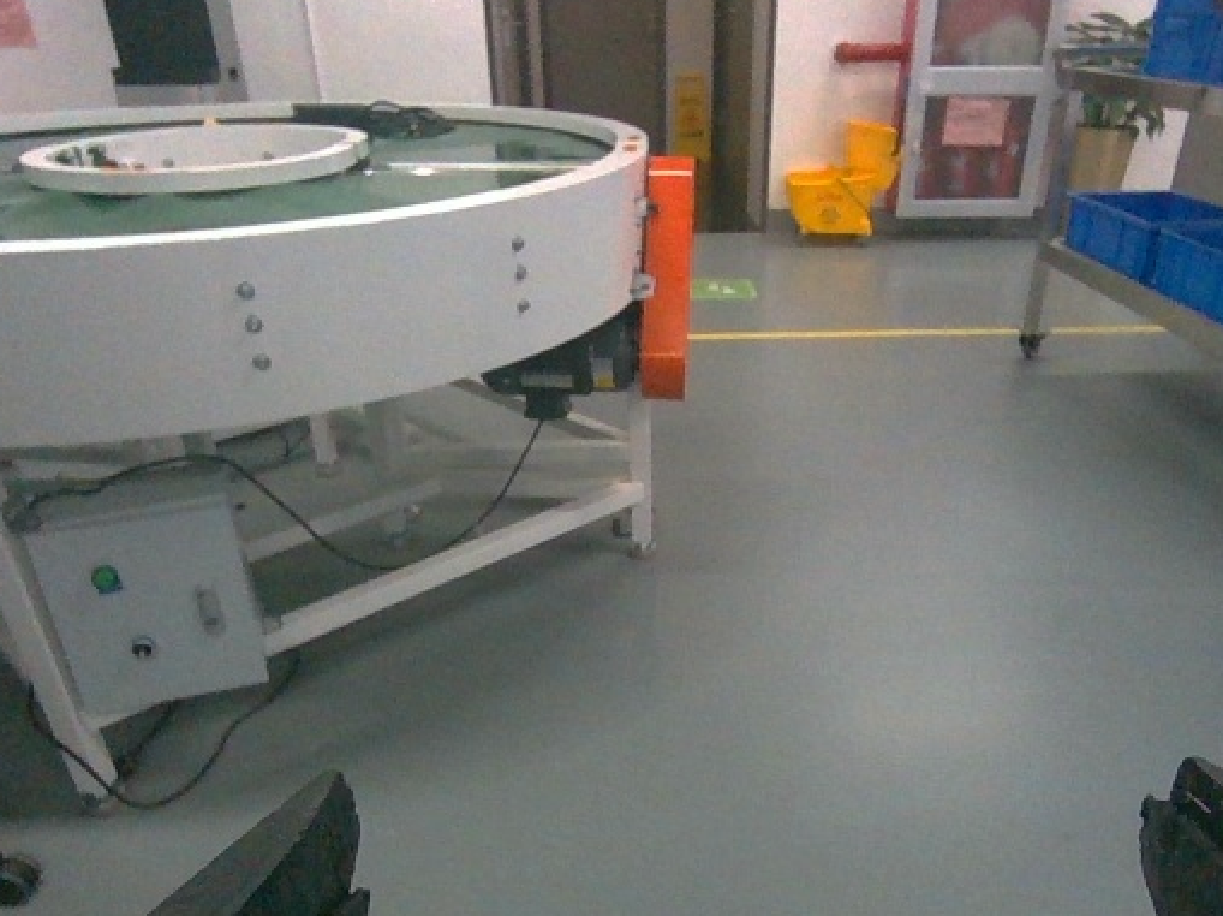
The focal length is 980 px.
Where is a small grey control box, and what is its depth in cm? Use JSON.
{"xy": [135, 558], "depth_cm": 132.8}
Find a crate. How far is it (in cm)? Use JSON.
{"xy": [1219, 270], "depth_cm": 235.4}
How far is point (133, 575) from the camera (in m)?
1.337
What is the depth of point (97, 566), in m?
1.308
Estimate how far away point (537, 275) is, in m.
1.438
